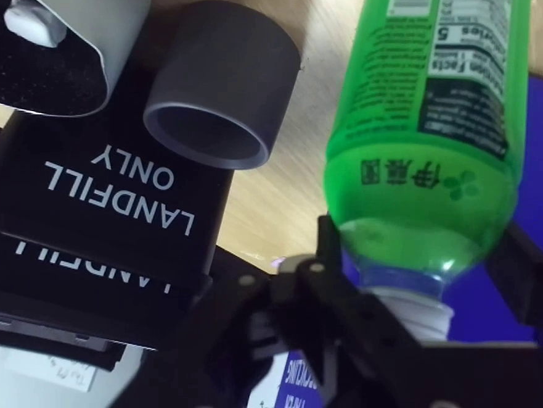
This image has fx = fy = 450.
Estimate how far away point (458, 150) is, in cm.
13.1
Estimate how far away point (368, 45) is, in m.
0.155
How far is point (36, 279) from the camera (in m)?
0.293
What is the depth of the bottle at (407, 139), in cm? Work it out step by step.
True size: about 6.1 cm
Edge pixels: (332, 132), (523, 152)
Size in pixels = sqrt((523 - 332)^2 + (152 - 132)^2) = 192 px
Depth = focal length * true size / size in pixels = 450 * 6.1 / 192 = 14.3 cm
